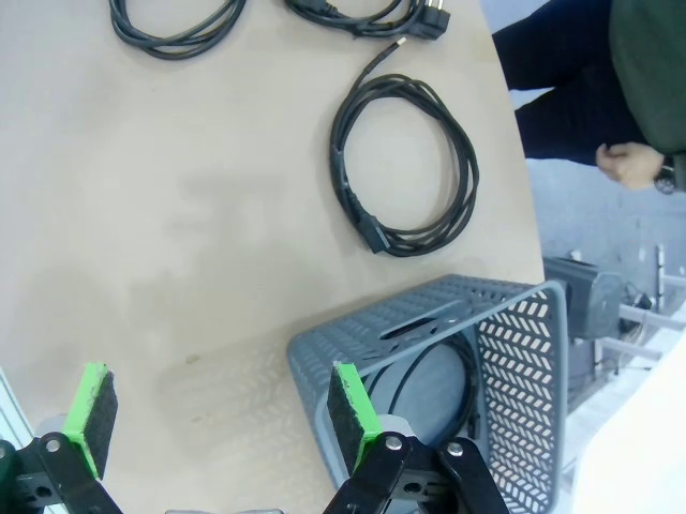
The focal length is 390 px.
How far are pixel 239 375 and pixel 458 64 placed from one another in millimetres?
381

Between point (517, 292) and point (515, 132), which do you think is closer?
point (517, 292)

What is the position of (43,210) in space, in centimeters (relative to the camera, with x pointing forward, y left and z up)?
(25.3, 24.7, 4.5)

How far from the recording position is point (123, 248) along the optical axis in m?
0.283

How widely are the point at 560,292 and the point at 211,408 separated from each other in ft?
1.043

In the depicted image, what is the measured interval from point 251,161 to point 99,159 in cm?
13.0

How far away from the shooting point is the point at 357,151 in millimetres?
342

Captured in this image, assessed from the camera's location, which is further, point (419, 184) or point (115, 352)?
point (419, 184)

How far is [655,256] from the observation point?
2.048 m

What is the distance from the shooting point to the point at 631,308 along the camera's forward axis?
1.425 meters

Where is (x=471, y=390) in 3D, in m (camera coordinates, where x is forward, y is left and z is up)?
(0.410, -0.145, -0.142)

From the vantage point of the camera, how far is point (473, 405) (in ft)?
1.344

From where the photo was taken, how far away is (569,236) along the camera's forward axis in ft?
5.436

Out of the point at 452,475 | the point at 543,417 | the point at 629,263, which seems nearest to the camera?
the point at 452,475

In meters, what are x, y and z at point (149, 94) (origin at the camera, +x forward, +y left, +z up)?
(0.273, 0.159, 0.140)

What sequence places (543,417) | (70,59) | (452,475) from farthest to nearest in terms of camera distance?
(543,417), (70,59), (452,475)

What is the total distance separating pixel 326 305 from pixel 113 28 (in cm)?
31.9

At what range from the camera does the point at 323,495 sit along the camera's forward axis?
1.230 ft

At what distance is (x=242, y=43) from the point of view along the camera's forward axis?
29.3cm

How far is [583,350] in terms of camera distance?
1.801 m

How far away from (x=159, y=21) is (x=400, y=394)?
426mm

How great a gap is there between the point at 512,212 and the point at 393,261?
16.4 cm

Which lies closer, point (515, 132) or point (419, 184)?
point (419, 184)
